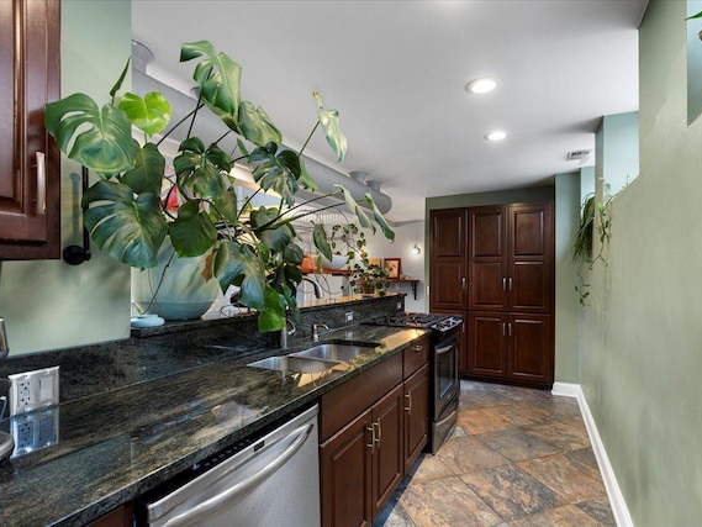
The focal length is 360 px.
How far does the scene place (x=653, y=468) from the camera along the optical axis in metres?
1.45

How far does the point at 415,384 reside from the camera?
2501 millimetres

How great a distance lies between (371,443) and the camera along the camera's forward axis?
5.99 ft

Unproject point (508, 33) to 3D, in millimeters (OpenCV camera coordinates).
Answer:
(757, -1097, 1707)

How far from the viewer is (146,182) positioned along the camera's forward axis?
1.15m

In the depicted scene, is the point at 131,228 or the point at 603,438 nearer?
the point at 131,228

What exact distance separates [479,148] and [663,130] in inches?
76.5

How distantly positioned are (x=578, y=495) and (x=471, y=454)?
0.72 m

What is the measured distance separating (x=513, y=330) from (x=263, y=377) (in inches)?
146

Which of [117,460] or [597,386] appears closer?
[117,460]

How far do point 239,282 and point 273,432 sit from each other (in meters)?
0.50

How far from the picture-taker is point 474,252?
462 cm

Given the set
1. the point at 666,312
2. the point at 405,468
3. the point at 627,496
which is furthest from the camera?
the point at 405,468

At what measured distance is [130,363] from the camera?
1.42 meters

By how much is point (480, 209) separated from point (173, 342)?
396 cm

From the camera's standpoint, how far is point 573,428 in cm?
316

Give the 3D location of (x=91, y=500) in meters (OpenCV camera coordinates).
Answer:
(-0.48, 0.44, 0.69)

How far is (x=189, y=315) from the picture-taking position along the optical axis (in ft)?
5.57

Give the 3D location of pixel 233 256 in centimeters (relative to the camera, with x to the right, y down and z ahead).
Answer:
(-40, -3, 127)

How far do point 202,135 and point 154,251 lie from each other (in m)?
1.30

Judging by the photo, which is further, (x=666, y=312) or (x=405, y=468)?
(x=405, y=468)

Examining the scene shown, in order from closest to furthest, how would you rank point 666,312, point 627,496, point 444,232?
point 666,312
point 627,496
point 444,232

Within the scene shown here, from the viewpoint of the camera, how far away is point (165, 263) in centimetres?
155
